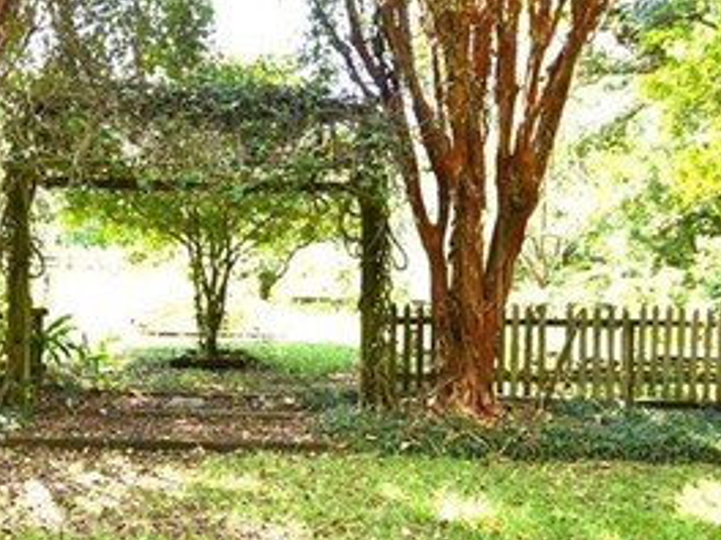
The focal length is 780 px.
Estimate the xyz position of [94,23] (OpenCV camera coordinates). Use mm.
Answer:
(-3062, -2831, 8556)

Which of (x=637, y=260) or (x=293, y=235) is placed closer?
(x=293, y=235)

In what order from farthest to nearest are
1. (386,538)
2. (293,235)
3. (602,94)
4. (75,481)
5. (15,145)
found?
(602,94) > (293,235) > (15,145) > (75,481) > (386,538)

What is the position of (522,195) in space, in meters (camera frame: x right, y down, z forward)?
(1.59, -0.77, 8.39)

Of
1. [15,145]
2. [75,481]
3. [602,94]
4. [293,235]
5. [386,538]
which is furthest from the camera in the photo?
[602,94]

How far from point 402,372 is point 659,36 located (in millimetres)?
6789

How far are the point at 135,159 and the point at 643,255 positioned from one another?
13278 millimetres

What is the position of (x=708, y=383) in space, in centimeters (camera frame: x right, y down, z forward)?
(398, 133, 1003)

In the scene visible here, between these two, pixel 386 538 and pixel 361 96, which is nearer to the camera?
pixel 386 538

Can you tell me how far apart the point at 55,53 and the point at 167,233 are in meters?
4.49

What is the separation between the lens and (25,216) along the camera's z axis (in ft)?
27.5

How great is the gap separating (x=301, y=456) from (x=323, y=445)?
1.12ft

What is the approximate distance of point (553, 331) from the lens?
985cm

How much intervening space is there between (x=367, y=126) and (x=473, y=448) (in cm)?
354

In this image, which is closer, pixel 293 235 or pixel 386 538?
pixel 386 538

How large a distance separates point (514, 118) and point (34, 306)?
5.78 m

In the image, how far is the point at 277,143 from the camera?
338 inches

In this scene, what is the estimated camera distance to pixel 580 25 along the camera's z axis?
318 inches

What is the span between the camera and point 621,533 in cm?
573

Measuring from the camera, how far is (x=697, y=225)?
17347 mm

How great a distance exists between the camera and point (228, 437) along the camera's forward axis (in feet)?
26.1

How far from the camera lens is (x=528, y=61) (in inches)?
320

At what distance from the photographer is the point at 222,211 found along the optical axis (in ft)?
37.4
